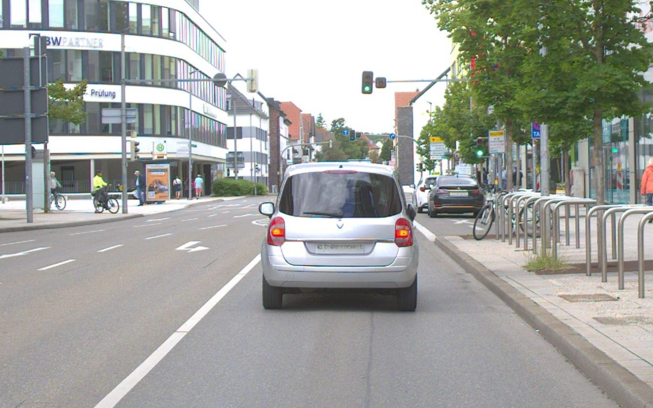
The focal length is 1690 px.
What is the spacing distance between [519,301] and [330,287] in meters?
3.09

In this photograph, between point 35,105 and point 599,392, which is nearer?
point 599,392

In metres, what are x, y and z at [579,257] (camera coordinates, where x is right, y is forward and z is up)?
(3.98, 26.48, -0.84)

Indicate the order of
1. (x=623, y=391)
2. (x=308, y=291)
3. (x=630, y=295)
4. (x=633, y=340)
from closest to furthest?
(x=623, y=391), (x=633, y=340), (x=308, y=291), (x=630, y=295)

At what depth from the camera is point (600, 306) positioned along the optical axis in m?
17.3

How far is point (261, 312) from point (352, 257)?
1552 millimetres

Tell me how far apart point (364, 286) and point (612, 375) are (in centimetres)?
539

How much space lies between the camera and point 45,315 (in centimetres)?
1808

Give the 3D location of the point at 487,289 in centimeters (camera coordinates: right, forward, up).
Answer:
(209, 2200, -110)

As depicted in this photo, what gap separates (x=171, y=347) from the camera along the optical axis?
1460 cm

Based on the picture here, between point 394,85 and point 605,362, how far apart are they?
211 feet

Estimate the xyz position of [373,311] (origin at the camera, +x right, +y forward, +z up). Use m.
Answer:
(0.51, 18.29, -1.16)

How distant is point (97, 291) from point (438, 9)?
1445 centimetres

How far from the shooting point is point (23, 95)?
5488cm

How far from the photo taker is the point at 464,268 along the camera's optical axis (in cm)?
2643

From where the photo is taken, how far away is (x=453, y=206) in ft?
182

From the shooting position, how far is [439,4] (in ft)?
112

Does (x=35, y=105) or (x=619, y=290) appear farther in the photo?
(x=35, y=105)

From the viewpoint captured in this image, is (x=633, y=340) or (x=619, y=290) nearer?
(x=633, y=340)

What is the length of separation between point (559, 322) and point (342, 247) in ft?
8.15

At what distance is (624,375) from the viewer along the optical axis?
11.8 meters

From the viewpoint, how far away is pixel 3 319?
1779 cm

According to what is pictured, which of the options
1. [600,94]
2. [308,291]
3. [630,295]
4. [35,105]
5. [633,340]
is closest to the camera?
[633,340]
